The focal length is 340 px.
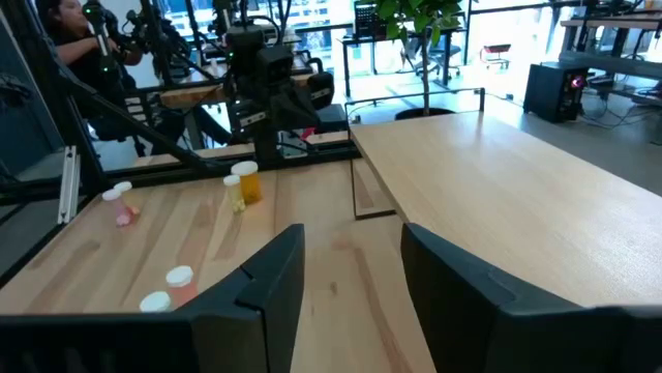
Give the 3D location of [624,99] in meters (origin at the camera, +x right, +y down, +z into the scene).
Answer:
(2.902, -0.822, 3.277)

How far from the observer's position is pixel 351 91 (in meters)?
4.153

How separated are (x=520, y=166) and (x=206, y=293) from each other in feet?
1.073

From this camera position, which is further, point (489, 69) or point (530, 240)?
point (489, 69)

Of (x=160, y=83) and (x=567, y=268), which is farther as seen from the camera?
(x=160, y=83)

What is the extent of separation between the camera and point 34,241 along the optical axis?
0.546m

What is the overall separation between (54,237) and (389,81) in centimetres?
435.2

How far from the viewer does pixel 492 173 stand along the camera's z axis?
0.310m

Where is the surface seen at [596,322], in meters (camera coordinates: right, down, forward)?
(0.031, 0.016, 0.039)

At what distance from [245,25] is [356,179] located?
329 millimetres

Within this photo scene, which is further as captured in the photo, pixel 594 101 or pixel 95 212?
pixel 594 101

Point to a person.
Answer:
[67, 32]

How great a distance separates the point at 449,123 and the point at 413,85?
13.039ft

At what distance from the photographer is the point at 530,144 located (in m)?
0.358

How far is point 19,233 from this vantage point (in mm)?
577

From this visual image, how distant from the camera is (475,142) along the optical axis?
380 millimetres

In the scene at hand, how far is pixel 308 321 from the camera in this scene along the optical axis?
14.12 inches

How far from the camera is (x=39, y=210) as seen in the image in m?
0.652
